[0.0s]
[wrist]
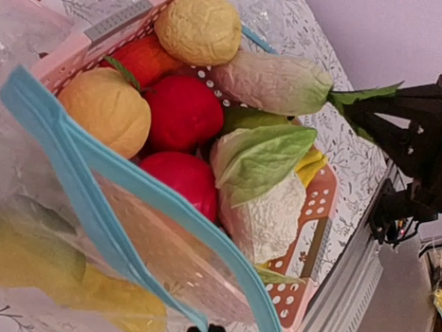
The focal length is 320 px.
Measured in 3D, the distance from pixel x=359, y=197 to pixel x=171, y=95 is 47.0cm.
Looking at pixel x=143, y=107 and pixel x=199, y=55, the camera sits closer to pixel x=143, y=107.
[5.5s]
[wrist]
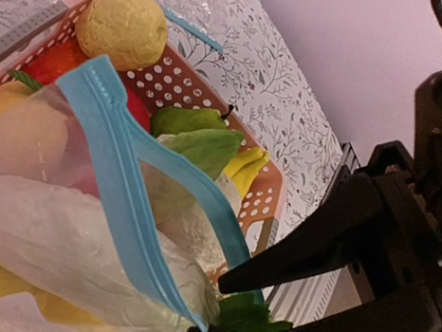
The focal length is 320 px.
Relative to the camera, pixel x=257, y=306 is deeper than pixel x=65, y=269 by 3.4cm.
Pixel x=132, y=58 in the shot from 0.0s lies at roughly 26.8cm from the camera.
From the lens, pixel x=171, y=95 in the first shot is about 26.5cm away.
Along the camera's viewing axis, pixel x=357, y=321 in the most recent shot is 10.5cm out.
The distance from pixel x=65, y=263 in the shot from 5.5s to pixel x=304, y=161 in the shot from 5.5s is 54.9cm.
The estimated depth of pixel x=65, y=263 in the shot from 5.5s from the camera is 10.6cm.
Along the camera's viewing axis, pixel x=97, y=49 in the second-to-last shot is 22.8cm out.
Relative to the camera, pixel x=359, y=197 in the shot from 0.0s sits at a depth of 59.4cm.
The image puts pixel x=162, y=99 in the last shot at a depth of 34.0cm.
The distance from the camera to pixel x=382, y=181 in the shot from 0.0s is 70.9cm.
